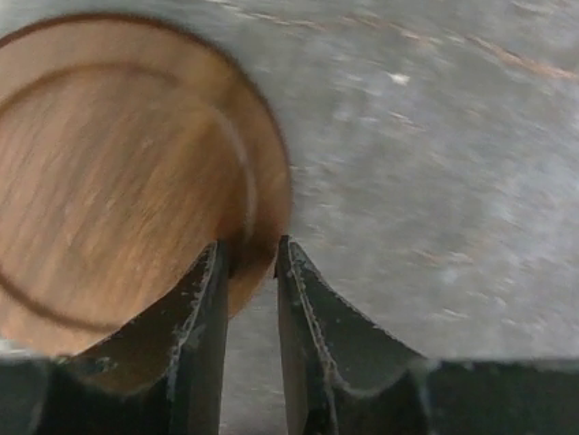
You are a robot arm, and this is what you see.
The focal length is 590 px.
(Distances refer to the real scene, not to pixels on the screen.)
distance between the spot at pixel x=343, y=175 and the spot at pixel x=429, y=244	3.5 cm
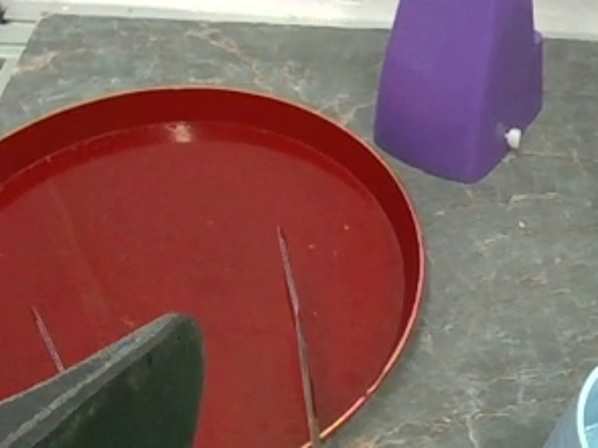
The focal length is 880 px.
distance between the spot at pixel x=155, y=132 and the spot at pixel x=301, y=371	22.1 cm
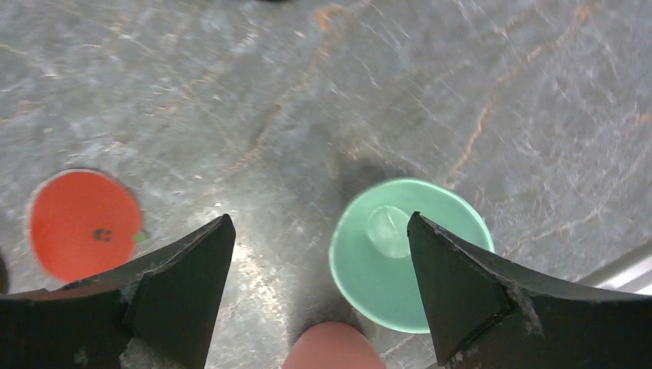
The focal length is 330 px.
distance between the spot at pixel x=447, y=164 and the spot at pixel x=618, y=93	13.3 cm
